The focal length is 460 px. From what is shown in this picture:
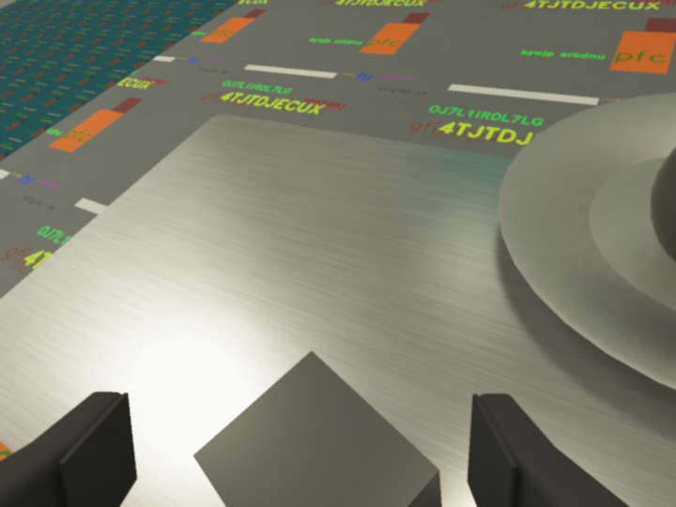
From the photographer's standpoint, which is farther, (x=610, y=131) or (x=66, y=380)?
(x=610, y=131)

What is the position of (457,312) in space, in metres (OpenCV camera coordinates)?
(0.051, 0.025, 0.197)

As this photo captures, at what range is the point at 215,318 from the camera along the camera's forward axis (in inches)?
8.65

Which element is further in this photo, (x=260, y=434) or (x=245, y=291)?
(x=245, y=291)

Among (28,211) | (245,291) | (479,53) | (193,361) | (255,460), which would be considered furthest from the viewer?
(479,53)

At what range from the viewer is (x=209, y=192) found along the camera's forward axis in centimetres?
29.1

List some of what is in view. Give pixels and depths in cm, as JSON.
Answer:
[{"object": "block", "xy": [315, 450], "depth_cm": 13.1}]

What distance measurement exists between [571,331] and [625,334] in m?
0.021

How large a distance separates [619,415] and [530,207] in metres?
0.096

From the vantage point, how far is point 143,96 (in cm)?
40.8

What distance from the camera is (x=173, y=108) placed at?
381 millimetres

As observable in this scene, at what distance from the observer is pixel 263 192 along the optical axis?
0.280 m

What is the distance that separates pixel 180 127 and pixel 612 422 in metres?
0.332

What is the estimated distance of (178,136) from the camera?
347mm

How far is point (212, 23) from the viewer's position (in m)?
0.503

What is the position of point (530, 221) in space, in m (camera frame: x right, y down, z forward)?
(0.087, -0.015, 0.208)

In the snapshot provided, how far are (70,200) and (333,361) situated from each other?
233 mm

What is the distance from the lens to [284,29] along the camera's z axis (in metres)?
0.453
